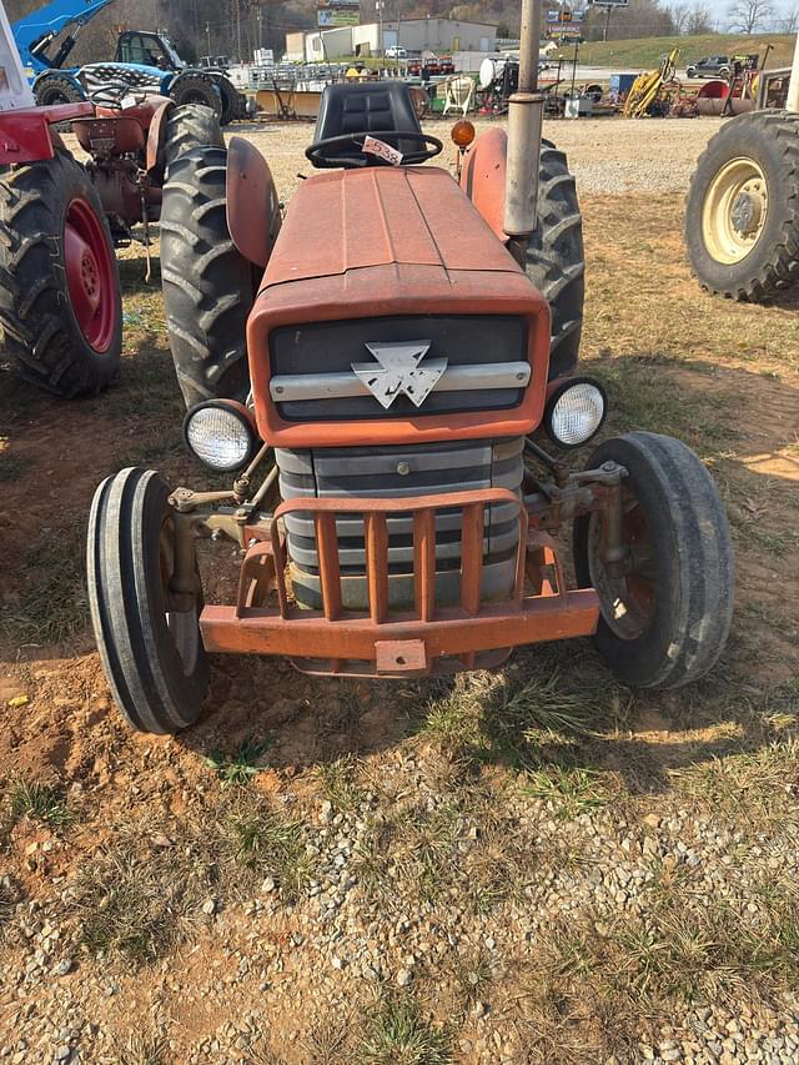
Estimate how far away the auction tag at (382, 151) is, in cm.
340.6
